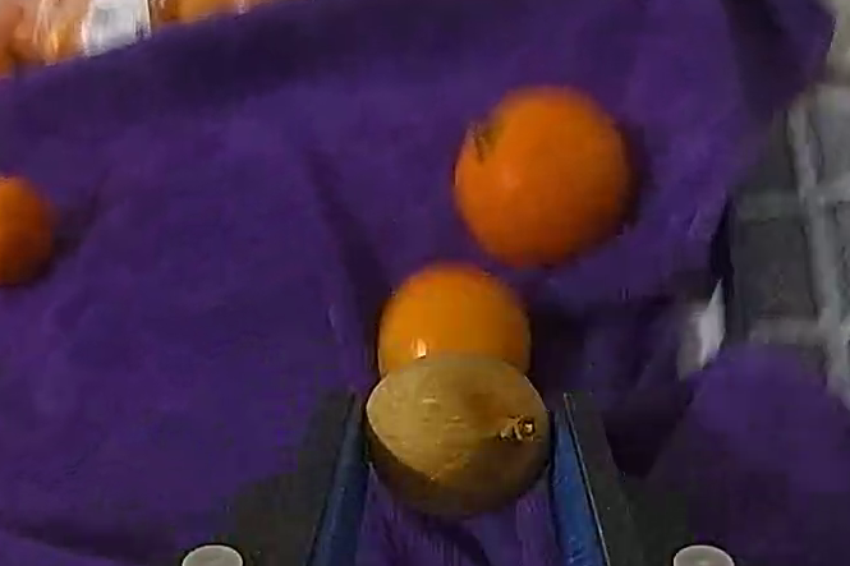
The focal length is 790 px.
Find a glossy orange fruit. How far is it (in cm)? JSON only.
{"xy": [543, 174], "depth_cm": 17.7}
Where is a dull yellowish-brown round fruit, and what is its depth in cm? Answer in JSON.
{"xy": [458, 428], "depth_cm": 10.9}
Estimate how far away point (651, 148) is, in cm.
18.7
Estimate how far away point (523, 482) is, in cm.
11.0
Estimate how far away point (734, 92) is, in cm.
17.6
